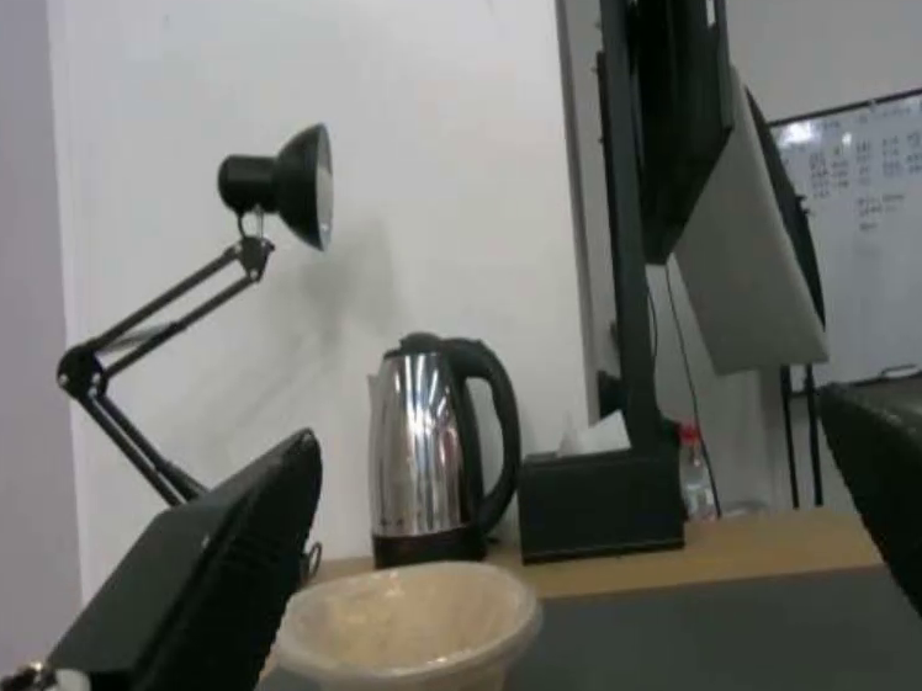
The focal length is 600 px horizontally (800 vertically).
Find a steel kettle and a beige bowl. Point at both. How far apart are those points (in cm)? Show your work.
Steel kettle: pixel (436, 511), depth ≈ 75.8 cm
Beige bowl: pixel (395, 675), depth ≈ 27.7 cm
Offset in the image plane ≈ 5.2 cm
Depth offset = 75.8 - 27.7 = 48.1 cm
Distance = sqrt(offset in the image plane^2 + depth offset^2) = sqrt(5.2^2 + 48.1^2) = 48.4 cm
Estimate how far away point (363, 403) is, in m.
0.94
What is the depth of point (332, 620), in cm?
42.0
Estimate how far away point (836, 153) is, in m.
2.50
